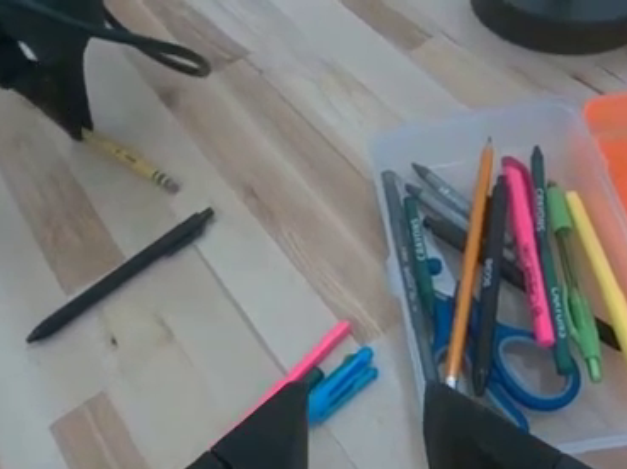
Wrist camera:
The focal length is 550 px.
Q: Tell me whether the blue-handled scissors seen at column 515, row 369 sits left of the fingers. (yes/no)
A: No.
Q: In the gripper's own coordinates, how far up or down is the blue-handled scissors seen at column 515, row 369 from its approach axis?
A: Down by 0.084 metres.
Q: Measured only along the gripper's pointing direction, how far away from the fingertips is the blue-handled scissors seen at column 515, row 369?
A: Roughly 0.180 metres.
